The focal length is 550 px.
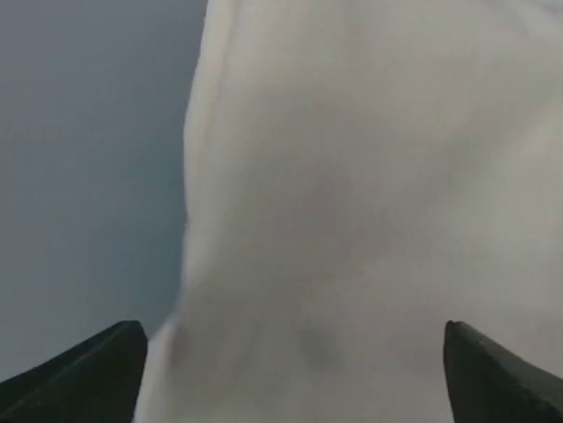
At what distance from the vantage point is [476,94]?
19.5cm

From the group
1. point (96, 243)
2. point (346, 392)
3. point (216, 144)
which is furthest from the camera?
point (96, 243)

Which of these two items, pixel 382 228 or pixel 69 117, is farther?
pixel 69 117

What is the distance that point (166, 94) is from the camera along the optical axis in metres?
0.26

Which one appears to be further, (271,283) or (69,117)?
(69,117)

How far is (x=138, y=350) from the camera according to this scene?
0.470 ft

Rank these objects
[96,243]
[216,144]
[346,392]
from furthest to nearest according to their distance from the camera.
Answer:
[96,243] > [346,392] > [216,144]

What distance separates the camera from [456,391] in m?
0.13

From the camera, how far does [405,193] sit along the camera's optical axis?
200 millimetres

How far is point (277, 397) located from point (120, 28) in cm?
16.2

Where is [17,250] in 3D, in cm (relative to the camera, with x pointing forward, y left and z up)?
(21.5, 10.0, -1.5)

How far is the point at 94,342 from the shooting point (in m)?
0.13

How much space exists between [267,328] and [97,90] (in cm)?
11.9

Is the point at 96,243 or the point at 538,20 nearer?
the point at 538,20

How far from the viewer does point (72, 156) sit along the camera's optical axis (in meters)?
0.23

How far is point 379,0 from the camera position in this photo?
0.19 metres

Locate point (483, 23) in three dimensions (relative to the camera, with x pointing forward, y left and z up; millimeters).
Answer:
(196, -73, 68)

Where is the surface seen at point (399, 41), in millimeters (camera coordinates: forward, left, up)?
(195, -42, 60)

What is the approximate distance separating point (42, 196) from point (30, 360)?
0.224ft

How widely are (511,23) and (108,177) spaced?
17.4 centimetres

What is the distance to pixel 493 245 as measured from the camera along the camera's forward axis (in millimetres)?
197

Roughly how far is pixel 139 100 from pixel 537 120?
0.544 ft

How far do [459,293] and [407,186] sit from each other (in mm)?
44
